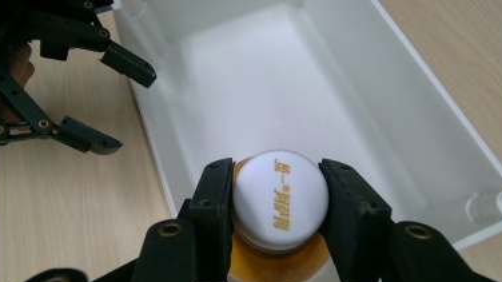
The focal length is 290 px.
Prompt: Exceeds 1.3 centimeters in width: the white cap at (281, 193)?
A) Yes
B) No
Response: A)

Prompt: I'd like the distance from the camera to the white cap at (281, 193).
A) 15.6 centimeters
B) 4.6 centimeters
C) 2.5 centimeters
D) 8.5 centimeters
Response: D)

